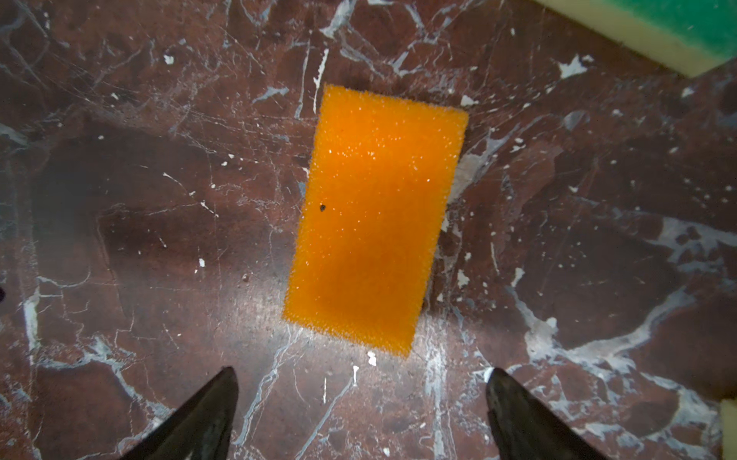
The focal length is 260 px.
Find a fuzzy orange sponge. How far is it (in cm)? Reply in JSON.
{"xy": [387, 142], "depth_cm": 11.8}
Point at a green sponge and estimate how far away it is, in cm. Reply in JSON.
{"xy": [633, 21], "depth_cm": 11.1}
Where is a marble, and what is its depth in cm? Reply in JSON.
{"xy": [159, 112], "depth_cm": 15.6}
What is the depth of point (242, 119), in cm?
15.0
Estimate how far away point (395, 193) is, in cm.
12.0
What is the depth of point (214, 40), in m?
0.15
